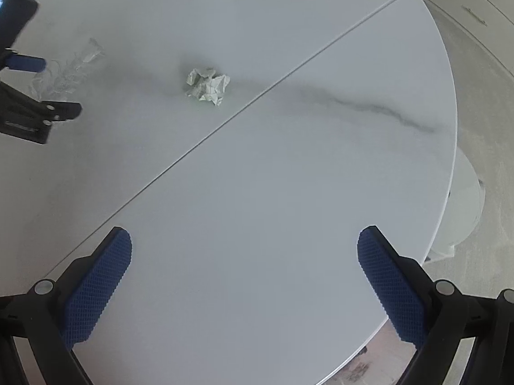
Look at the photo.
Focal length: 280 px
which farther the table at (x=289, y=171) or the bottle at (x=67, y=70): The bottle
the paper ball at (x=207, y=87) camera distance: 10 inches
